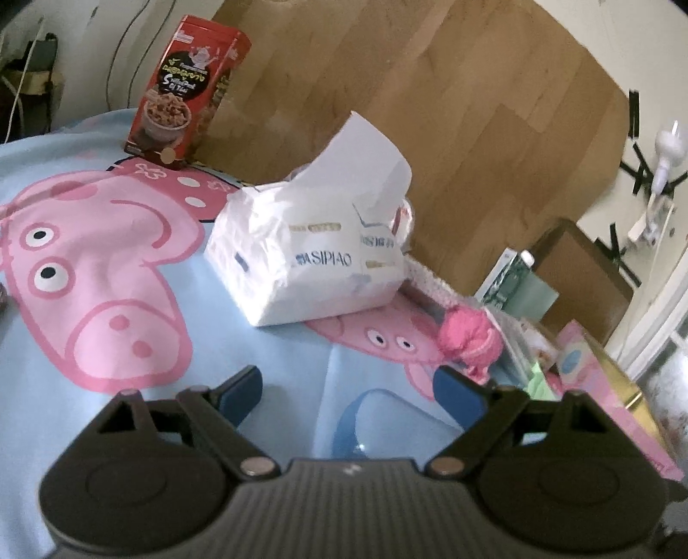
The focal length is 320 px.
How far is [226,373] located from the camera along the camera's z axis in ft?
0.505

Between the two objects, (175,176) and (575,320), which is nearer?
(175,176)

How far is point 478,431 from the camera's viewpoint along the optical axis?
72 mm

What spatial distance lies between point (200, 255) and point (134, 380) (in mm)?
129

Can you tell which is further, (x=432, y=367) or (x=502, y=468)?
(x=432, y=367)

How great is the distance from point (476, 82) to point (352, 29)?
21.3 cm

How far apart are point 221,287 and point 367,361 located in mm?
115

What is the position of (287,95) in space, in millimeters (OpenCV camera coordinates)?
(-103, -317, 430)

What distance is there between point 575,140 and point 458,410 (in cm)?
55.9

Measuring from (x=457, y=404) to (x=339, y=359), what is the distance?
107 millimetres

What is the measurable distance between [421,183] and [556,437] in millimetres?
485

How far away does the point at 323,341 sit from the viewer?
21.9 cm

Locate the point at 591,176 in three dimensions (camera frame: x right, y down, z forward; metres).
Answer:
(0.443, -0.219, 0.440)

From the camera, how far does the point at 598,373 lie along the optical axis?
339 millimetres

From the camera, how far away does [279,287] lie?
0.587 ft

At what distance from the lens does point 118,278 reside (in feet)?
0.506

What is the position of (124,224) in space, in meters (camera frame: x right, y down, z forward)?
(-0.173, -0.054, 0.194)

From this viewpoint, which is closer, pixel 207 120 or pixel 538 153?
pixel 207 120

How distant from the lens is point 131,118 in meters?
0.353

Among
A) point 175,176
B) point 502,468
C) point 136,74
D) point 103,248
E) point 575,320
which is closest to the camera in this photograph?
point 502,468

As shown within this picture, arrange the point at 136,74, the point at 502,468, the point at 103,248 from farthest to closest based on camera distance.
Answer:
the point at 136,74, the point at 103,248, the point at 502,468

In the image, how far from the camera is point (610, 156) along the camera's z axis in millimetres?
412

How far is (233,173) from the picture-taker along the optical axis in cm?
47.7
